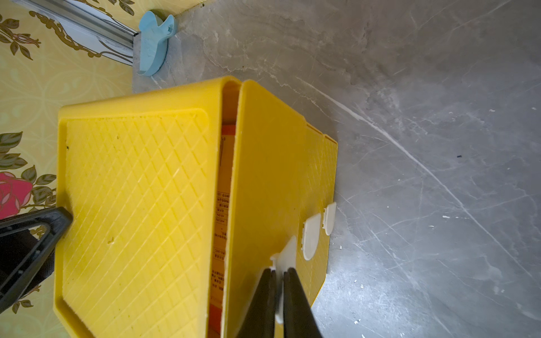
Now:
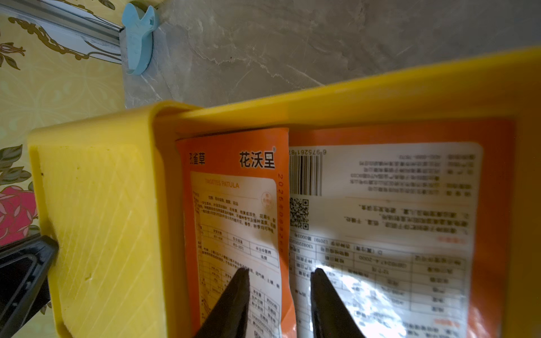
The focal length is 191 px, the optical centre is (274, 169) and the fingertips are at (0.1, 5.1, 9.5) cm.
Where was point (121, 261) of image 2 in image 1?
[156, 215]
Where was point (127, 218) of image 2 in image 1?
[172, 175]
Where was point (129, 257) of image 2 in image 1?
[167, 212]
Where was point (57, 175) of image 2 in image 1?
[88, 147]
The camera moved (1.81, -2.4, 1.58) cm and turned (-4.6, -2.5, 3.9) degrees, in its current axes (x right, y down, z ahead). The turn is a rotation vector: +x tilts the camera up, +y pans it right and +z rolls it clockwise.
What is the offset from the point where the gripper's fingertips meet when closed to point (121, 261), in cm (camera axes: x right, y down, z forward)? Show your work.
Match in image 1: (156, 215)
Lens distortion: small
With the camera's turn undone = (156, 215) rotated by (4.6, 2.5, -3.9) degrees = (172, 205)
Disparity in y = 205 − 261 = -56 px
Pixels from centre = 205 − 169 = 36 px
Depth = (focal length × move down − pixels from centre × move ahead) ÷ disparity = (191 × (-2.4) − 36 × 1.58) ÷ (-56) = (-458.4 − 56.88) ÷ (-56) = -515.28 ÷ (-56) = 9.2 cm
Right of the camera ≈ -7.5 cm
Down from the camera ≈ 4.1 cm
From the fingertips = (right, down, depth) − fingertips = (-7.5, 4.1, 9.2) − (0.1, 5.1, 9.5) = (-7.6, -1.0, -0.3) cm
Between the fingers? no
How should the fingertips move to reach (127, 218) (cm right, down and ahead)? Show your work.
Match in image 1: (172, 175)
Lens distortion: small
With the camera's turn undone = (172, 175) rotated by (4.6, 2.5, -3.9) degrees = (183, 166)
Disparity in x = 183 − 127 = 56 px
Pixels from centre = 183 − 274 = -91 px
Depth = (focal length × move right − pixels from centre × move ahead) ÷ disparity = (191 × 1.81 − (-91) × 1.58) ÷ 56 = (345.71 − (-143.78)) ÷ 56 = 489.49 ÷ 56 = 8.7 cm
Right of the camera ≈ -6.8 cm
Down from the camera ≈ 2.1 cm
From the fingertips = (right, down, depth) − fingertips = (-6.8, 2.1, 8.7) − (0.1, 5.1, 9.5) = (-6.9, -3.0, -0.8) cm
Between the fingers? no
